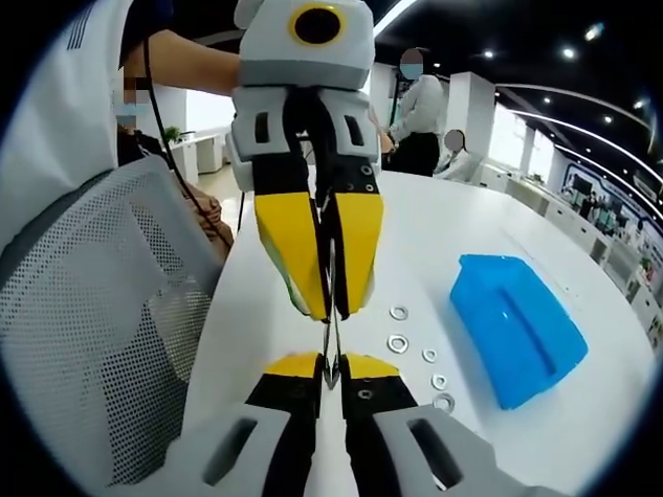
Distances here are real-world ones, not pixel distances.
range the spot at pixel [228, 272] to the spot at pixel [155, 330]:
11.0 centimeters
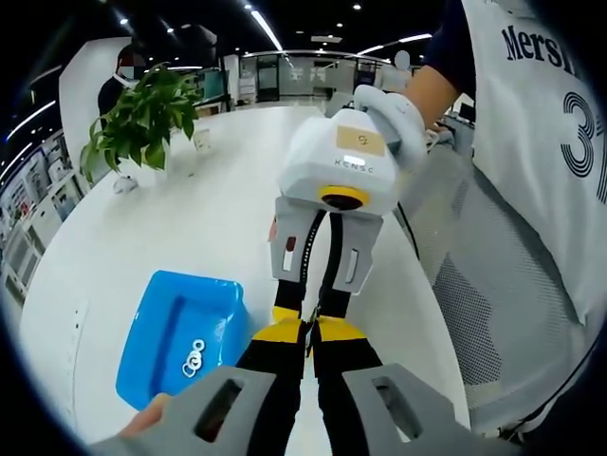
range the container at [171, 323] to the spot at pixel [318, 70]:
637.6 centimeters
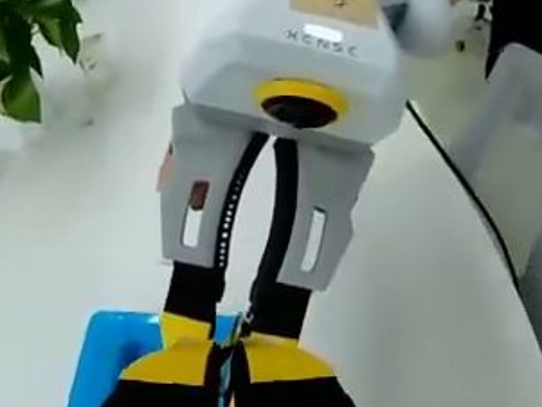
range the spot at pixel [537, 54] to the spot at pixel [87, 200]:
53.2 centimeters
